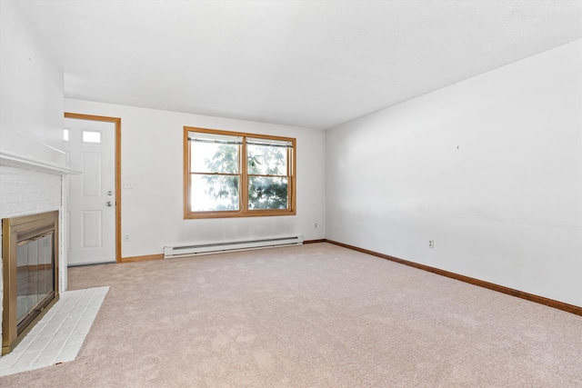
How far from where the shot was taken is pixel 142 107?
14.5 feet

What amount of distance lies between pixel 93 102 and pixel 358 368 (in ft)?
15.7

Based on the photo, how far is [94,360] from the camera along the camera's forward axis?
1775 mm

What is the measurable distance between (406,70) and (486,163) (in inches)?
54.3

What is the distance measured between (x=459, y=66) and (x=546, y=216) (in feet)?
5.71

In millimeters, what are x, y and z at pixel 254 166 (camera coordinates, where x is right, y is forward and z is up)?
(-714, 5441, 529)

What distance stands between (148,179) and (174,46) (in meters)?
2.52

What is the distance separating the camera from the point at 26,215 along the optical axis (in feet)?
6.98

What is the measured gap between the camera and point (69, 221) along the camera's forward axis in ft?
13.2

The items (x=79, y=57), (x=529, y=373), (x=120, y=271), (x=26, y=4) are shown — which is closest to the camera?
(x=529, y=373)

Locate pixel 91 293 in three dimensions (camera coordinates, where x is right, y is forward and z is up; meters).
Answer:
(-2.09, 2.95, -1.04)

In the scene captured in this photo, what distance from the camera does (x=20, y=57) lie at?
213 centimetres

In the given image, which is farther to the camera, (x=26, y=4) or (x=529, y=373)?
(x=26, y=4)

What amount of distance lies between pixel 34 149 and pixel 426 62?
370 centimetres

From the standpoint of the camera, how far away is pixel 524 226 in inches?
112

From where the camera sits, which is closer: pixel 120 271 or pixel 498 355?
pixel 498 355

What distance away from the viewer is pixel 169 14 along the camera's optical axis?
212cm

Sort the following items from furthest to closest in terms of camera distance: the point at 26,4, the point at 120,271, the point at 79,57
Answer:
the point at 120,271, the point at 79,57, the point at 26,4

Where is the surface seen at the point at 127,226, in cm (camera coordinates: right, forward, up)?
(-253, 435, -51)

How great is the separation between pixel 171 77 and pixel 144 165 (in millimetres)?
1764

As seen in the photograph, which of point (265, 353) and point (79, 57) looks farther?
point (79, 57)

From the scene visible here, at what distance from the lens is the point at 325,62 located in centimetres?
290

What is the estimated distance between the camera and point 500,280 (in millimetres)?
3039
